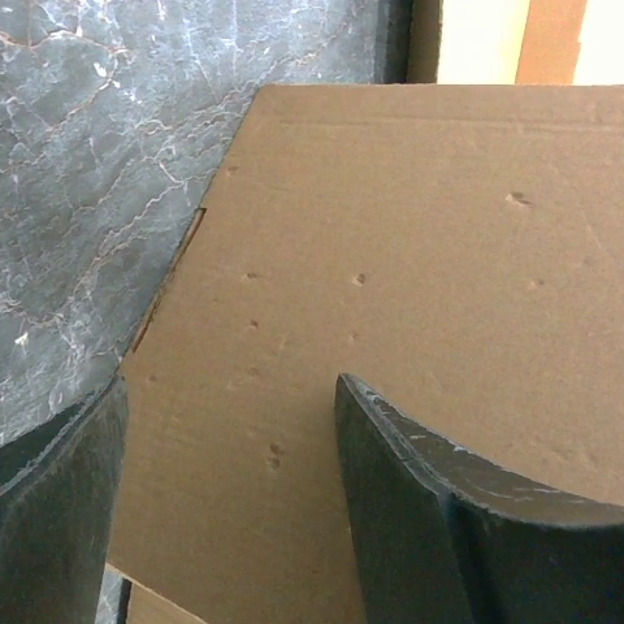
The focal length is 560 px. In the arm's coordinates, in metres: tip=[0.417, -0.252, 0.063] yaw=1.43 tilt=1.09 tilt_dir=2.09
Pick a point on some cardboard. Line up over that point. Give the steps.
Cardboard: at (489, 246)
Where the gripper would land: (90, 345)
Gap right in the image ~ 0.060 m
Gap up in the image ~ 0.032 m
Image right, in the arm's axes = (cos(yaw), sin(yaw)) = (cos(1.43), sin(1.43)) = (0.140, 0.990)
Image up, in the arm's axes = (-sin(yaw), cos(yaw)) = (-0.990, 0.140)
Move = gap right * image right + gap up * image up = 0.060 * (0.140, 0.990) + 0.032 * (-0.990, 0.140) = (-0.023, 0.064) m
Goal = tip + move = (0.417, -0.252) + (-0.023, 0.064) = (0.394, -0.188) m
Length of the move = sqrt((-0.023)**2 + 0.064**2) = 0.068 m
Lined up already (within 0.02 m)? 0.068 >= 0.02, so no
